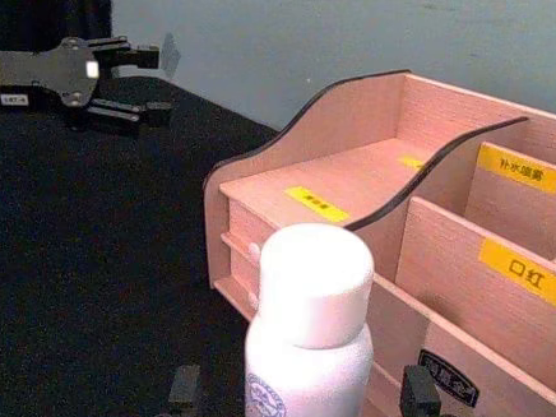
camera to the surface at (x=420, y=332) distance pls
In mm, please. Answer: Estimated at 218 millimetres.
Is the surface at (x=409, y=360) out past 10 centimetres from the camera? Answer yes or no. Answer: yes
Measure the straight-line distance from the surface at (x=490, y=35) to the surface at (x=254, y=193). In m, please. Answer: It's about 0.256 metres.
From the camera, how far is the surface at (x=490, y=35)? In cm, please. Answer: The camera is 42.2 centimetres from the surface at (x=490, y=35).
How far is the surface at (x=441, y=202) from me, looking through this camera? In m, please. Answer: About 0.301 metres.
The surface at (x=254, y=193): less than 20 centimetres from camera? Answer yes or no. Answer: no
